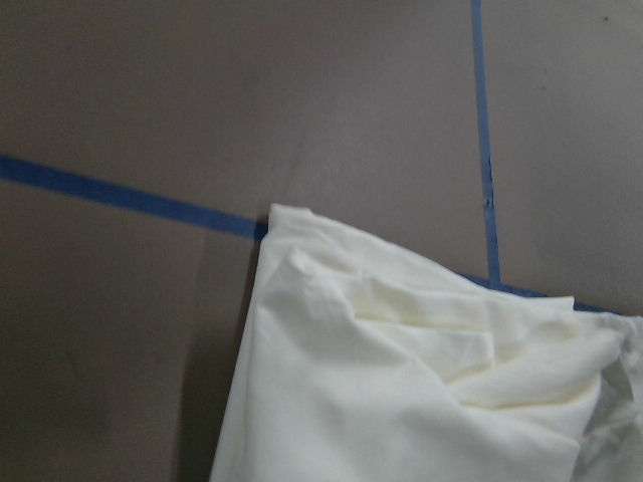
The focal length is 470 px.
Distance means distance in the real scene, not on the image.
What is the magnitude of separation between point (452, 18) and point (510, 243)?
0.18m

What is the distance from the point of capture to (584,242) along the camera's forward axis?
0.36 meters

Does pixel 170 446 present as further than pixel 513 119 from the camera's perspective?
No

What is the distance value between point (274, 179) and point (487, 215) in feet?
0.51

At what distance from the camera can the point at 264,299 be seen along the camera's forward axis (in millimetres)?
216

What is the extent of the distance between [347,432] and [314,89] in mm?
192

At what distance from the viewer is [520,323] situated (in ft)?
0.91

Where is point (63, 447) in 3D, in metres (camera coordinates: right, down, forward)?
(-0.098, 0.077, 0.177)

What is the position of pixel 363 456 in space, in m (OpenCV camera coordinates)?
(0.018, 0.095, 0.208)

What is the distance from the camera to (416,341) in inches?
9.52

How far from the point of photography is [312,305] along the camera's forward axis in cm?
21.8

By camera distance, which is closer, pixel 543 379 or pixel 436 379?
pixel 436 379

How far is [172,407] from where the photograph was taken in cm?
19.7

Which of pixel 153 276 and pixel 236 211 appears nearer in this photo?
pixel 153 276

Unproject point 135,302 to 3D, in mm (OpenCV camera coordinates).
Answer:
(-81, 26, 202)

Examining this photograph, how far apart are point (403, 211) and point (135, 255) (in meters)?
0.15

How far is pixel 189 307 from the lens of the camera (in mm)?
212

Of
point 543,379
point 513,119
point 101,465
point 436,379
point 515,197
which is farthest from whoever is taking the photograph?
point 513,119

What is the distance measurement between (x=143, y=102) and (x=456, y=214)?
0.647 feet

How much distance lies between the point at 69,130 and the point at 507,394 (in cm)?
25.7

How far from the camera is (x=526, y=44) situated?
0.41 m

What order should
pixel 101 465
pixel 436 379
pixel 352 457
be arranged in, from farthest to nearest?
pixel 436 379 → pixel 352 457 → pixel 101 465

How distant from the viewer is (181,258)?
216 mm
